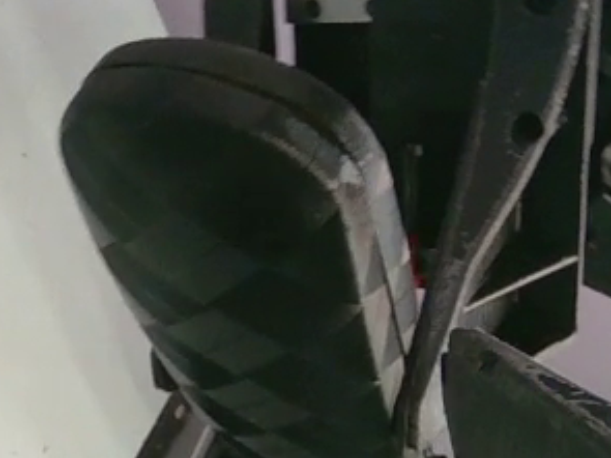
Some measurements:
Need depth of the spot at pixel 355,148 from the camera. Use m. 0.150 m
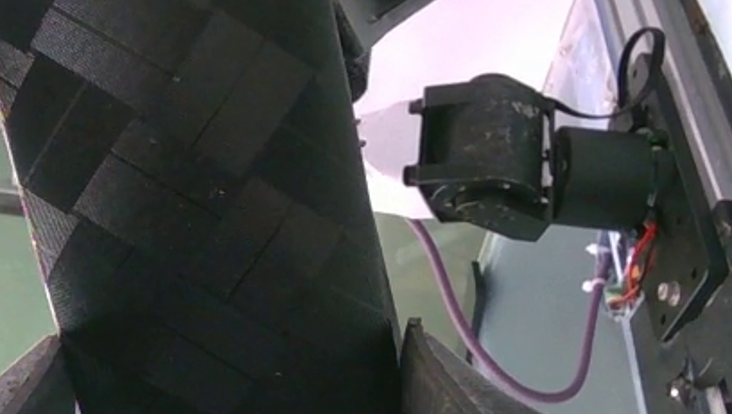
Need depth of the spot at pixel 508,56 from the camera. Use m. 0.820 m
